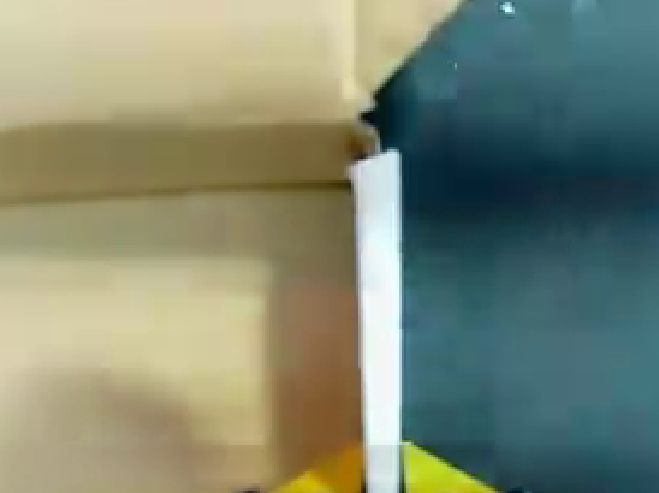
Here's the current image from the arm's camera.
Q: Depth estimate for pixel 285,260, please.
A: about 4.1 inches
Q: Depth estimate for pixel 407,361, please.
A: about 4.2 inches
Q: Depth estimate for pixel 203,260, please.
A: about 4.2 inches
